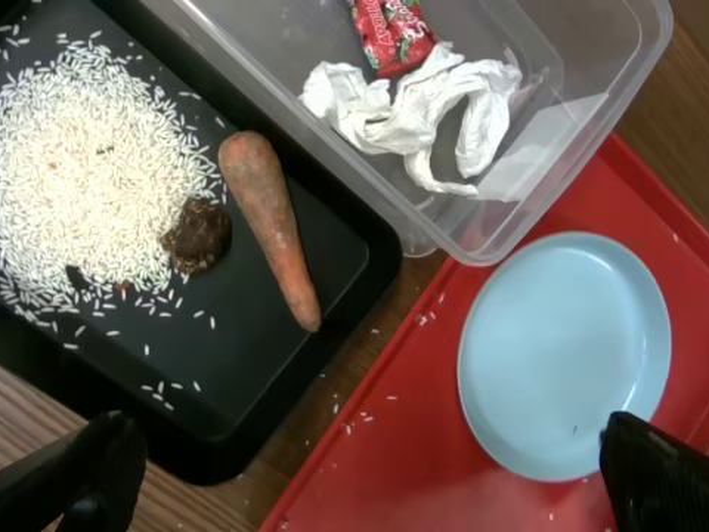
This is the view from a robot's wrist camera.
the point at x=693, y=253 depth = 0.389 m
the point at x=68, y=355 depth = 0.285 m
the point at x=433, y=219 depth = 0.326 m
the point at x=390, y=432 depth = 0.335 m
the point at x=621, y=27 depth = 0.268 m
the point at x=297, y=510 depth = 0.322 m
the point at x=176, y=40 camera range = 0.278 m
